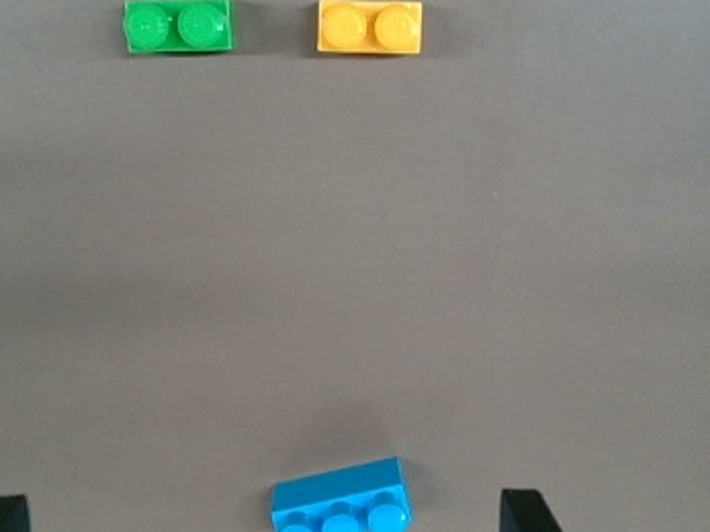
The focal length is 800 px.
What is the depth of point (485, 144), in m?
0.529
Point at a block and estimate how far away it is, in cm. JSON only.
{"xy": [334, 506], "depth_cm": 54.5}
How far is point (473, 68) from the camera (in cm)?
51.9
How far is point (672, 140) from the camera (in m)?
0.529
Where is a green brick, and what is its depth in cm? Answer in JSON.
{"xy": [156, 25], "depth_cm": 46.5}
